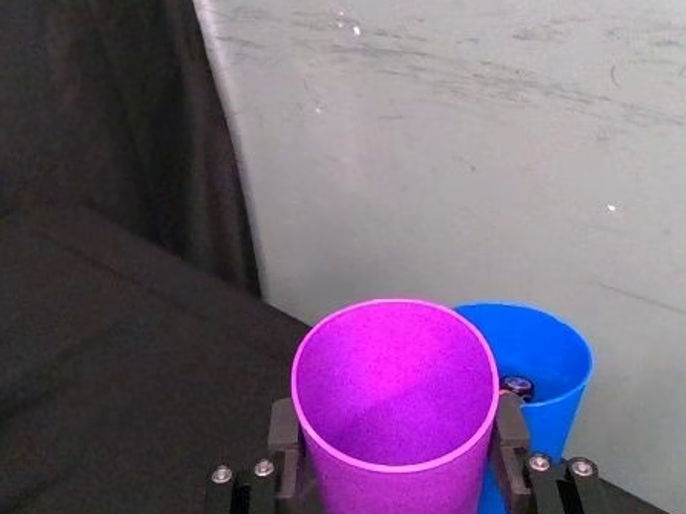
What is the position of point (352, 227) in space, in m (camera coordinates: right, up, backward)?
(0.013, 0.042, -0.855)

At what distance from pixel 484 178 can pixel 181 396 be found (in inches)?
15.10

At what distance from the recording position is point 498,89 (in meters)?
0.590

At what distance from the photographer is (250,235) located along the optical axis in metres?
1.035

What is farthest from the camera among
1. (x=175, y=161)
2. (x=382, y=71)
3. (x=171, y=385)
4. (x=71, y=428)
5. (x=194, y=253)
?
(x=194, y=253)

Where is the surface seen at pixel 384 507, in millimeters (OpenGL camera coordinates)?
(10, -60, -147)

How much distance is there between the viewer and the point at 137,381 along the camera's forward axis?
0.486 m

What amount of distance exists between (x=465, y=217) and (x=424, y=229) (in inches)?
2.86

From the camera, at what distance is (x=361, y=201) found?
2.679ft

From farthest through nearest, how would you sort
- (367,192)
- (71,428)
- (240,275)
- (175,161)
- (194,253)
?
(240,275)
(194,253)
(175,161)
(367,192)
(71,428)

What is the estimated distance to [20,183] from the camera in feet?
2.480

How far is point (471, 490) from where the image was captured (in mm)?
153

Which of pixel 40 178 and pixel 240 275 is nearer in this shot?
pixel 40 178

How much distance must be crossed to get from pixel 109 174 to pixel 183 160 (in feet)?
0.374

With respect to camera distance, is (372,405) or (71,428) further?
(71,428)

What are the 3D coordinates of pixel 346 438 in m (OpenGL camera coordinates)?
(0.001, -0.054, -0.183)

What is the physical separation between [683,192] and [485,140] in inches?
7.77

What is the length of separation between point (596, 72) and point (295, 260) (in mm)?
593

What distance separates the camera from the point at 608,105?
0.519m

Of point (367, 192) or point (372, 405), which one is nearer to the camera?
point (372, 405)

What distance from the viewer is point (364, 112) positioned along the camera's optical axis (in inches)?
28.95

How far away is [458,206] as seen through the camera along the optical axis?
0.698m

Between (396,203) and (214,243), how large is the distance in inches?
13.93
